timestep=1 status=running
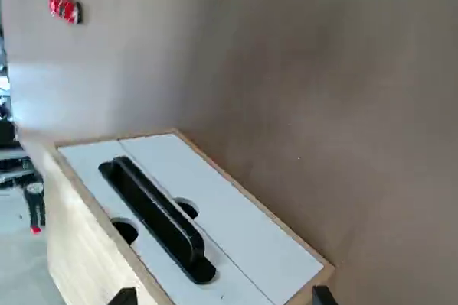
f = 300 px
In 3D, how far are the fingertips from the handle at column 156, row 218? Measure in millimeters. Approximately 182 mm
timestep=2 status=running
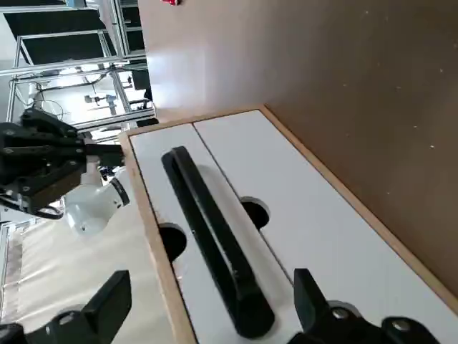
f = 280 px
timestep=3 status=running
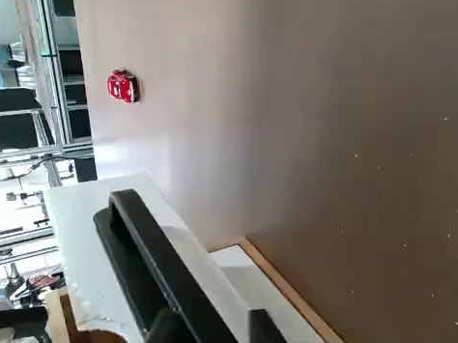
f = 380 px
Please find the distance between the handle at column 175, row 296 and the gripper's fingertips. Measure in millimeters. Approximately 21 mm
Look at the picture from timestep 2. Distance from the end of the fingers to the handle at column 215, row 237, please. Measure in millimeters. Approximately 53 mm
